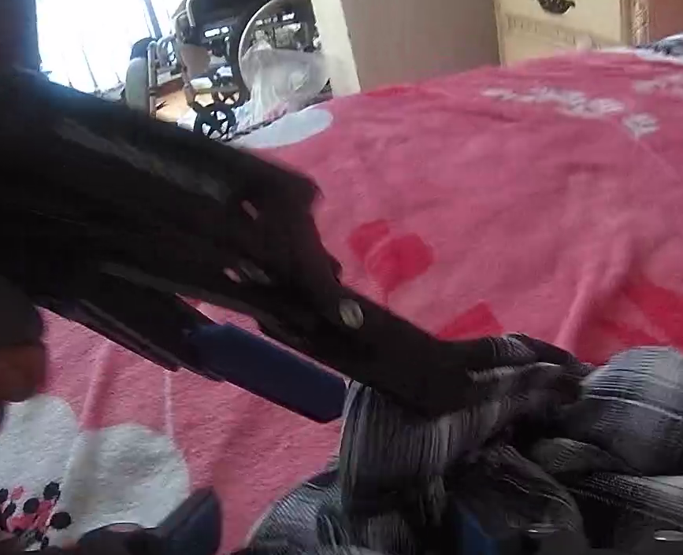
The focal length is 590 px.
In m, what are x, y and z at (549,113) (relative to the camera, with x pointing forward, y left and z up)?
(0.505, -0.189, 0.155)

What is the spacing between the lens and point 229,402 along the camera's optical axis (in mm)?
288

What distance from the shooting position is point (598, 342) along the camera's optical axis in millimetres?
269

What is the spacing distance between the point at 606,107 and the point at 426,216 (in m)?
0.253

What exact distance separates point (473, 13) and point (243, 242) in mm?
1586

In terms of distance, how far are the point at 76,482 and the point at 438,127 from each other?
40.6cm

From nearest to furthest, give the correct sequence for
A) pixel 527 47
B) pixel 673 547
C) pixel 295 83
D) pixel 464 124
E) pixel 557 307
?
pixel 673 547, pixel 557 307, pixel 464 124, pixel 527 47, pixel 295 83

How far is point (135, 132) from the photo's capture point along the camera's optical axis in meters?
0.105

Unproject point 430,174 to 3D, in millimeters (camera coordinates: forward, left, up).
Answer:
(442, -67, 80)

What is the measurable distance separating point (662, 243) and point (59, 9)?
10.120 ft

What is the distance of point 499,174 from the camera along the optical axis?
0.426 meters

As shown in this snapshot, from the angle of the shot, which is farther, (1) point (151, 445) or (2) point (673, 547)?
(1) point (151, 445)

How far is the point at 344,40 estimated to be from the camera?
147.4 centimetres

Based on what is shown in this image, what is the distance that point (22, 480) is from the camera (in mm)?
264

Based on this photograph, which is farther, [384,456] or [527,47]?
[527,47]

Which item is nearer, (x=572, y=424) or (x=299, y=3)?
(x=572, y=424)

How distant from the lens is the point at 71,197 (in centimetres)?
10.3

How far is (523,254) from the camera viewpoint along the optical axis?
34.3 centimetres

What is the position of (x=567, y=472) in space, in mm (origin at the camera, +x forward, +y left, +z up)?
(164, -70, -58)

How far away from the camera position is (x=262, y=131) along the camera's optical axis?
1.906ft

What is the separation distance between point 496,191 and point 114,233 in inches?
13.49

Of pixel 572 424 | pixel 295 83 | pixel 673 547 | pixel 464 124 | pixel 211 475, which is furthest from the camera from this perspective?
pixel 295 83

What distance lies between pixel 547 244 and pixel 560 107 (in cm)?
23.4
